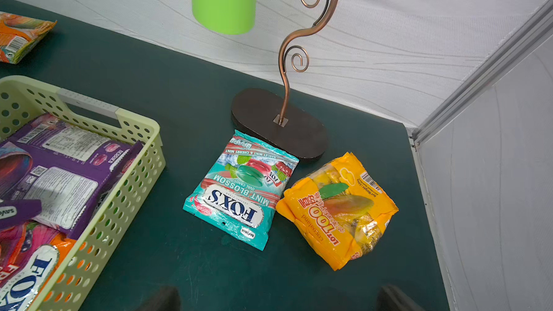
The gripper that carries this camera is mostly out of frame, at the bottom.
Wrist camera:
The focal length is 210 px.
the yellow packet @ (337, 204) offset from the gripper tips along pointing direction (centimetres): 22.7
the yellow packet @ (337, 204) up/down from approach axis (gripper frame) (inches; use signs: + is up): -3.9
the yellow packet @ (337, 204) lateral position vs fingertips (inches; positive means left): -3.9
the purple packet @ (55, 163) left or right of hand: left
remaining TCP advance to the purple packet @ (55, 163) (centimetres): 18.4
